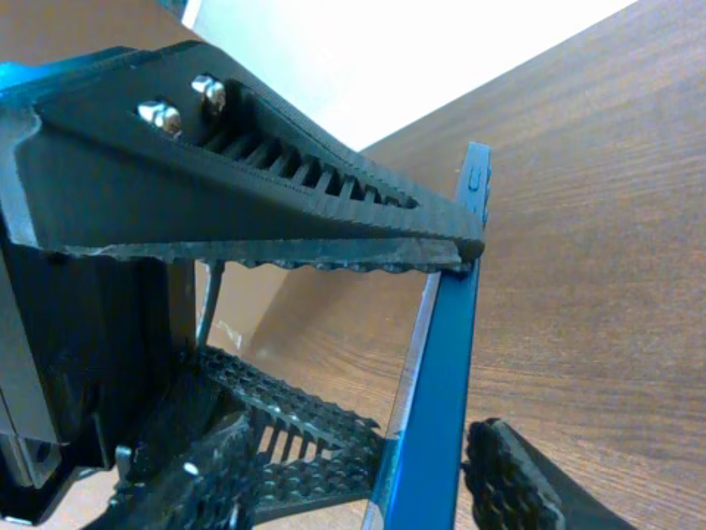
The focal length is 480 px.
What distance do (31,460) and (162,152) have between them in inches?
3.44

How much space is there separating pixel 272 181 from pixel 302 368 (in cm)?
52.3

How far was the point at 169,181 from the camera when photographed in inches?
2.77

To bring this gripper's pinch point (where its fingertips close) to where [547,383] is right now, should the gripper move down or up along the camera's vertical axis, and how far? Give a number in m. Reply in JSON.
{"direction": "down", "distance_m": 0.039}

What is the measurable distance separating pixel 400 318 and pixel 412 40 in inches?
14.68

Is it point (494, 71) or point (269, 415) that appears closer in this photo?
point (269, 415)

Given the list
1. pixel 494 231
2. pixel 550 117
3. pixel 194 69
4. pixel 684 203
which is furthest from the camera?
pixel 550 117

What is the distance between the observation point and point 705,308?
23.8 cm

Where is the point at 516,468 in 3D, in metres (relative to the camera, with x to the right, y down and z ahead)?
(0.025, 0.031, 0.070)

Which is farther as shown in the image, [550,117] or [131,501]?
[550,117]

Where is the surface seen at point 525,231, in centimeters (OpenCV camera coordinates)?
(14.3, -2.7, 39.0)

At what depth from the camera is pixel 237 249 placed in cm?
7.8

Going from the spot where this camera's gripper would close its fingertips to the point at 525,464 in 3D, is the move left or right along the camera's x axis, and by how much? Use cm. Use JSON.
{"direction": "right", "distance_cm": 2.3}

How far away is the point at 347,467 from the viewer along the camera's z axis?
0.435 ft

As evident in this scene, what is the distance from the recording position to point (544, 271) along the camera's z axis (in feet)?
1.138

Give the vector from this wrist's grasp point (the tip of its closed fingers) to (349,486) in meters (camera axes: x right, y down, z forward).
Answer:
(-0.004, 0.025, 0.033)

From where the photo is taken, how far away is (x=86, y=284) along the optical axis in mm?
97

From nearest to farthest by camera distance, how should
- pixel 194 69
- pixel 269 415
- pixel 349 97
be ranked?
pixel 194 69 < pixel 269 415 < pixel 349 97

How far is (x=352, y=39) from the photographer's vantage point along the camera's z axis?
0.660 m

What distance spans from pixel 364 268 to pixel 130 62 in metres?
0.053

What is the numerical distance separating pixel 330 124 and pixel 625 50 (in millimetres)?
531

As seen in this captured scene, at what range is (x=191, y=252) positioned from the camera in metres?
0.077

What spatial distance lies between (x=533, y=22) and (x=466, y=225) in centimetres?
52.6

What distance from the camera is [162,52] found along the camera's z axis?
9.3 centimetres

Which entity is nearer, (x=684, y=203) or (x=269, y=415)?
(x=269, y=415)

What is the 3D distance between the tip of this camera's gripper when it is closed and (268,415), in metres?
0.063

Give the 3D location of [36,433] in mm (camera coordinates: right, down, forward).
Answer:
(-63, 34, 97)
